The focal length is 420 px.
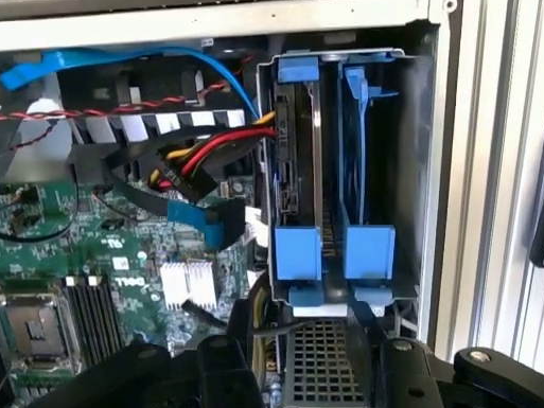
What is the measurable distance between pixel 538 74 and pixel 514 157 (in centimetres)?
6.5

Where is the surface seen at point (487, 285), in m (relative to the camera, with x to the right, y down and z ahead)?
(0.193, 0.073, 0.375)

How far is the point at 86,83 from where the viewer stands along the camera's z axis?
0.232 meters

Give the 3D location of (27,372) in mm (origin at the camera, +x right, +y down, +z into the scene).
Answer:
(-245, 168, 414)

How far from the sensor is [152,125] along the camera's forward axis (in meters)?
0.242

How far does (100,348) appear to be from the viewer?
1.299 feet

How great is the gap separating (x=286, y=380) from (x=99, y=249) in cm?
21.2

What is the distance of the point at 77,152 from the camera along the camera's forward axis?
0.830ft

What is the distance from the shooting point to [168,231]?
354mm

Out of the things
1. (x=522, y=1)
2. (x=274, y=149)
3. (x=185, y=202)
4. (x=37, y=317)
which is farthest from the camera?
(x=37, y=317)

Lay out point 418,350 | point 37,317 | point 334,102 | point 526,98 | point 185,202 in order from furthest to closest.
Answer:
point 37,317 > point 526,98 > point 334,102 > point 185,202 > point 418,350

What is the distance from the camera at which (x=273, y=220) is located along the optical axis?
202 mm

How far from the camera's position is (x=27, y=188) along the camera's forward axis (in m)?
0.342

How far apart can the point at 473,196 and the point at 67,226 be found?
0.340 meters

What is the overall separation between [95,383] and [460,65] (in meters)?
0.322

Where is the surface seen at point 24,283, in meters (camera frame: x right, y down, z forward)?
(-0.228, 0.073, 0.381)

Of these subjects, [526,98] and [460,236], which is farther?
[460,236]

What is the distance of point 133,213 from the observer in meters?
0.349

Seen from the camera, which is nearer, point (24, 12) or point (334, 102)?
point (24, 12)

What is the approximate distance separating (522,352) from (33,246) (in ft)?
1.514

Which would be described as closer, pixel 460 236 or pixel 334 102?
pixel 334 102

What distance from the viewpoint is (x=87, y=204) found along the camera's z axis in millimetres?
349

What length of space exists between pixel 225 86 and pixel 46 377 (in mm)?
363
